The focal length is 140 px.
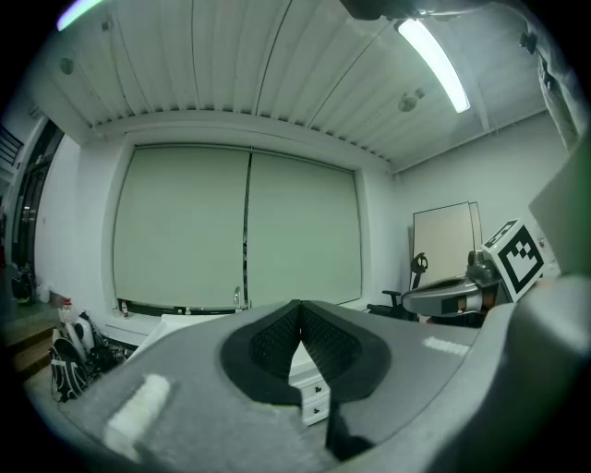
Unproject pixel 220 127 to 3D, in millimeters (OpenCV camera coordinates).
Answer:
(-870, -1237, 1263)

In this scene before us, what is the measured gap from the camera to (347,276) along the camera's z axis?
1.86 meters

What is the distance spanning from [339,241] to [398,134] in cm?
184.2

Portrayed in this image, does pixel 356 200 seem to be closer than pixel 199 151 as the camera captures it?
No

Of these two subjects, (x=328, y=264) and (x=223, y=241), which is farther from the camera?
(x=328, y=264)

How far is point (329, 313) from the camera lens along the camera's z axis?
0.09 meters

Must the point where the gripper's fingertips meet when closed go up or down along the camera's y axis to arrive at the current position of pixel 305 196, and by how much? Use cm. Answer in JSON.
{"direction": "up", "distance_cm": 53.8}

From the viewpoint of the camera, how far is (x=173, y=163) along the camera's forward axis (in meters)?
1.23

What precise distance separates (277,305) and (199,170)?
1.84 metres

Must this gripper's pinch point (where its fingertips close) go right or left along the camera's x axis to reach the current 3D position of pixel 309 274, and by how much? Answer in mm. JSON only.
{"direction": "right", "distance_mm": 168}

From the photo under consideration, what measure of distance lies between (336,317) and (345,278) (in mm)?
1978

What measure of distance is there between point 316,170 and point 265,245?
1.27 metres

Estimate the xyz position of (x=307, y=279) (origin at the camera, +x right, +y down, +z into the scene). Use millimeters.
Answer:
(141, 559, 1639)

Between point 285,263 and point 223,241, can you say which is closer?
point 223,241

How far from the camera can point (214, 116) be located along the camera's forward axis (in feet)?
3.90

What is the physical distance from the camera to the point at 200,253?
1279 millimetres

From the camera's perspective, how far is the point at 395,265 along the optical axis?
2025 millimetres

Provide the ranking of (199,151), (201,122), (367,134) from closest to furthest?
1. (201,122)
2. (199,151)
3. (367,134)

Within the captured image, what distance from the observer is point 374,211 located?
1967mm

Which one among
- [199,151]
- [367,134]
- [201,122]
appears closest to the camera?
[201,122]

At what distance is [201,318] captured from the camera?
2.113 ft

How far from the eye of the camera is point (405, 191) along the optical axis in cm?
214.5

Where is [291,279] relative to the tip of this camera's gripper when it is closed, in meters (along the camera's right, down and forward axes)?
(-0.055, 0.482, 1.462)

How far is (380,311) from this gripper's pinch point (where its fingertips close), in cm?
150.2

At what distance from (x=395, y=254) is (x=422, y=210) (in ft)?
3.01

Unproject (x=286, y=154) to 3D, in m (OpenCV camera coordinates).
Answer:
(-0.118, -1.076, 1.747)

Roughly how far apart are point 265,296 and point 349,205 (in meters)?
1.71
